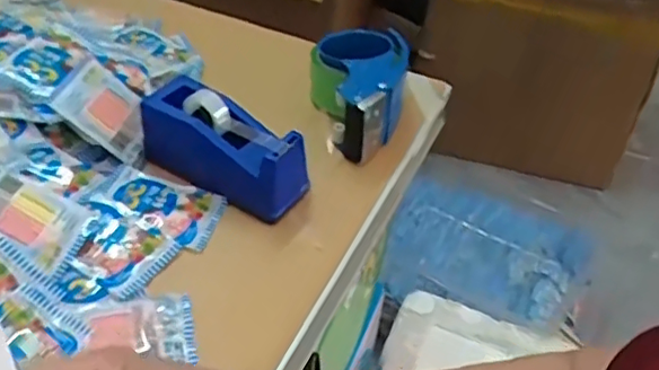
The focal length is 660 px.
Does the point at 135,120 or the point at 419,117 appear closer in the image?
the point at 135,120

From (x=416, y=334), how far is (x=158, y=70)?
1.661 feet

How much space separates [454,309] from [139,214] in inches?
21.00

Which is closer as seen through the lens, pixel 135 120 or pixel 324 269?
pixel 324 269

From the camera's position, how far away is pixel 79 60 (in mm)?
609

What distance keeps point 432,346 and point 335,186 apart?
0.41 m

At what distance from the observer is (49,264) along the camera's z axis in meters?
0.50

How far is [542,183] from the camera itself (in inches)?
59.23

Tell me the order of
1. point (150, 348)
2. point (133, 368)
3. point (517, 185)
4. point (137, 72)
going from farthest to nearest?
point (517, 185) → point (137, 72) → point (150, 348) → point (133, 368)

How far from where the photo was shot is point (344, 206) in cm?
57.9

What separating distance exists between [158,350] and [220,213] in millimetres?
139

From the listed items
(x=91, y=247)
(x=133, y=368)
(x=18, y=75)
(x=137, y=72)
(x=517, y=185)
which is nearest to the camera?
(x=133, y=368)

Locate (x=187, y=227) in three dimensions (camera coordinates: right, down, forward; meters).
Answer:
(-0.119, 0.036, 0.553)

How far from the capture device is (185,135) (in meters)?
0.57

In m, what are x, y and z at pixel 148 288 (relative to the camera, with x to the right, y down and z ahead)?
(-0.140, 0.080, 0.510)

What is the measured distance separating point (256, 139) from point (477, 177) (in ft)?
3.15

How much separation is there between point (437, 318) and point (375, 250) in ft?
0.98

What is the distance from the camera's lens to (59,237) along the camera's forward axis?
50.9 centimetres

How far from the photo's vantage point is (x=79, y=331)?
471mm

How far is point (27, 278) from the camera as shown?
0.49 m

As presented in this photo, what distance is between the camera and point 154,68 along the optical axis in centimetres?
67.6

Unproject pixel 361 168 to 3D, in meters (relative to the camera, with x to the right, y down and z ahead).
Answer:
(0.030, -0.015, 0.621)

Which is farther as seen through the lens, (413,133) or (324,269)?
(413,133)
